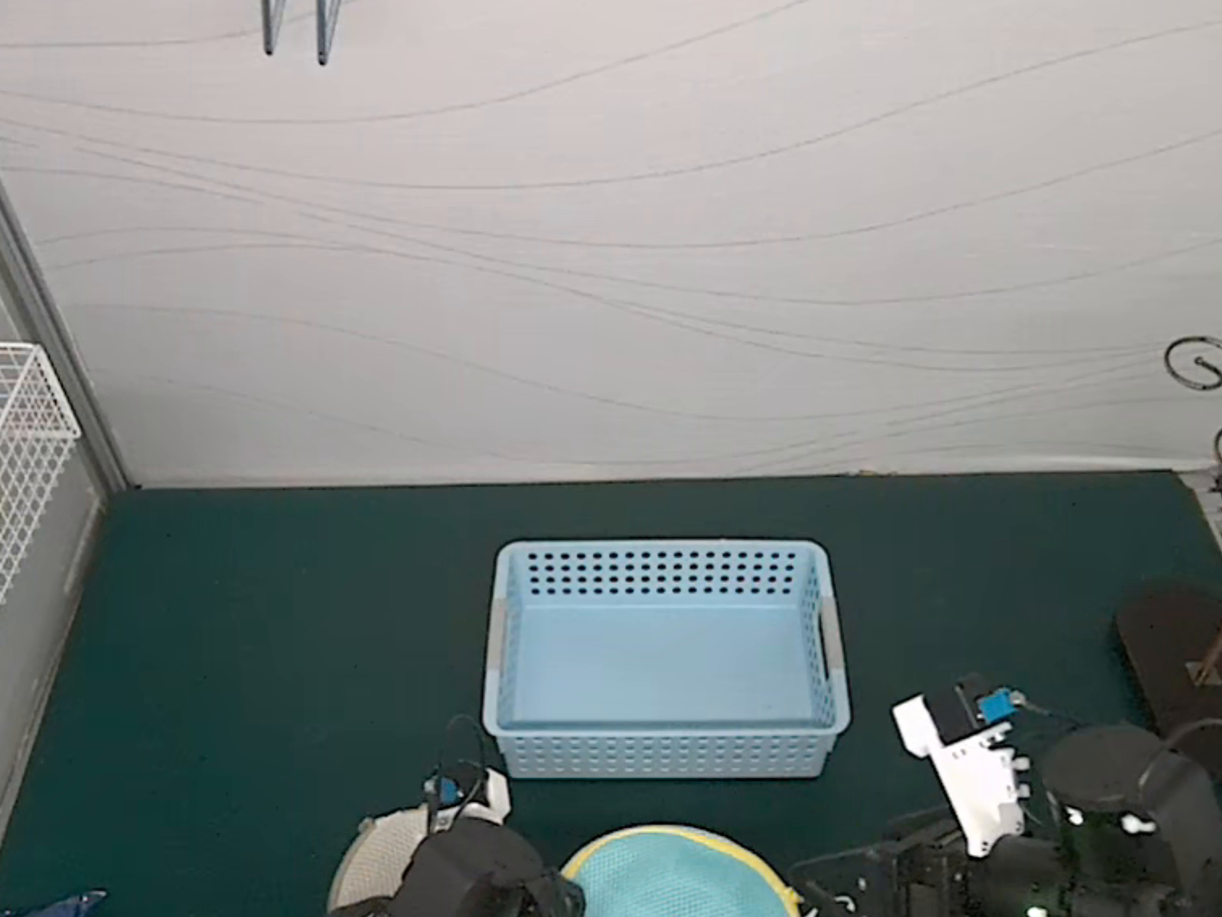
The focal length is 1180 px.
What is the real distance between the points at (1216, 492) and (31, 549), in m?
1.130
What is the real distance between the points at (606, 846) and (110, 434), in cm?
71.5
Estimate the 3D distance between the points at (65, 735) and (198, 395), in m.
0.349
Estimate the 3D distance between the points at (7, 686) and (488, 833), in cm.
64.9
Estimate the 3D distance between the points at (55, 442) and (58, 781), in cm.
35.6
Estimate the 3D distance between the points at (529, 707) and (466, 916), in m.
0.437
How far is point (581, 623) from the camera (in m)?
1.106
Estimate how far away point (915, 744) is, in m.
0.657
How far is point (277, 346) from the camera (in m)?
1.125
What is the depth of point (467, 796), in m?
0.749
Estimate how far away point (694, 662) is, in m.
1.098
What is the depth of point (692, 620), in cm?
110.8
